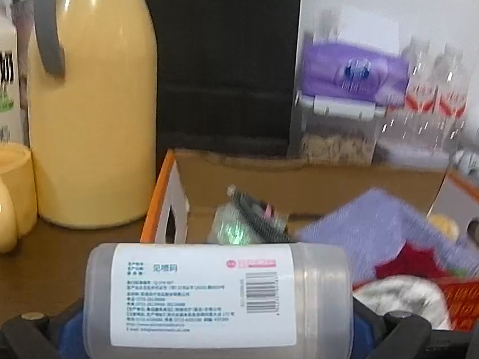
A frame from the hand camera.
Question: depth from camera for the bottle @ (269, 308)
In mm, please. Say it as you would aloud.
Answer: One hundred twelve millimetres

Question: I'm curious how wide the printed label @ (207, 295) is. In mm, please. Say it as you would aloud.
Answer: Twenty-nine millimetres

Question: Measure the straight-line distance from the printed label @ (207, 295) to the bottle @ (269, 308). In mm, please. Say it as you would aloud.
Answer: Eighteen millimetres

Question: how long is the printed label @ (207, 295)
In mm, please. Say it as you would aloud.
Answer: Fifty-two millimetres

